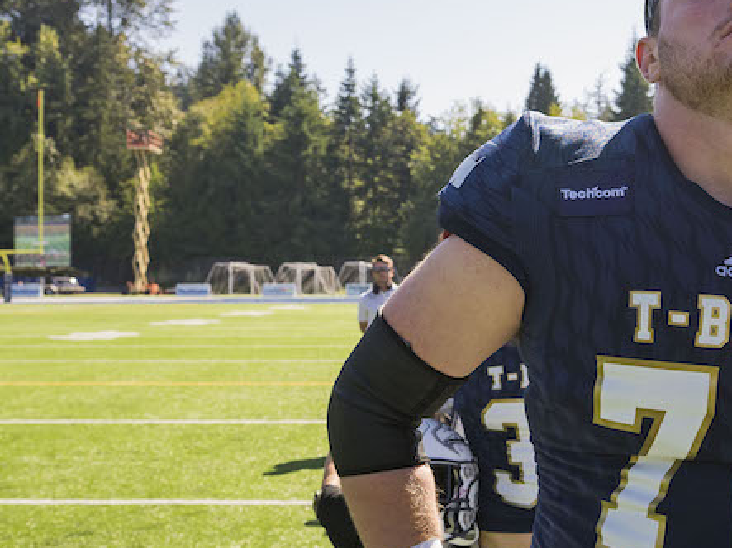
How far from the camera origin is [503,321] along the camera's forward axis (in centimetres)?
146

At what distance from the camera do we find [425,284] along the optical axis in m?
1.46

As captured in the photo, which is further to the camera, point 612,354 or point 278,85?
point 278,85

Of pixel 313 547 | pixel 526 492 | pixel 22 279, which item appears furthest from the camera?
pixel 22 279

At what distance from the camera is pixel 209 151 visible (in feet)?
226

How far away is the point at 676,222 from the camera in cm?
143

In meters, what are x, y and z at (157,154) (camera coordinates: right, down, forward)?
(-13.81, -7.86, 69.26)

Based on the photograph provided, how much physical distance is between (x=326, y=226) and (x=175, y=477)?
2312 inches

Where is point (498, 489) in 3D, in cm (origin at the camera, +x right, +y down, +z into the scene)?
(38, 61, 291)

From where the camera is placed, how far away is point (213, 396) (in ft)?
39.9

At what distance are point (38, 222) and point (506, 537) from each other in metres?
52.8

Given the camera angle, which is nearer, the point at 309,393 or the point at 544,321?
the point at 544,321

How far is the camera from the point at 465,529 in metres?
2.80

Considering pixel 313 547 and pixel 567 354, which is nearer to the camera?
pixel 567 354

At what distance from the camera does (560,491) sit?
4.83 ft

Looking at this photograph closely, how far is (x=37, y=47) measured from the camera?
65919 millimetres

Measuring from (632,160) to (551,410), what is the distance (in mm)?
373

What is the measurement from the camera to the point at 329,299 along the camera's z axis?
48.8 metres

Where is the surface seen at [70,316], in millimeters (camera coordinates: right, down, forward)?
(-8882, 1283, 30978)

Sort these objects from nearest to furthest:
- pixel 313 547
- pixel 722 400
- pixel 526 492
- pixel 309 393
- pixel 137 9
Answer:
pixel 722 400 < pixel 526 492 < pixel 313 547 < pixel 309 393 < pixel 137 9

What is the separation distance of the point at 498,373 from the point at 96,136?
66604mm

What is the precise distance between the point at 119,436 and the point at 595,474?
28.1ft

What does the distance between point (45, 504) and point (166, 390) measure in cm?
583
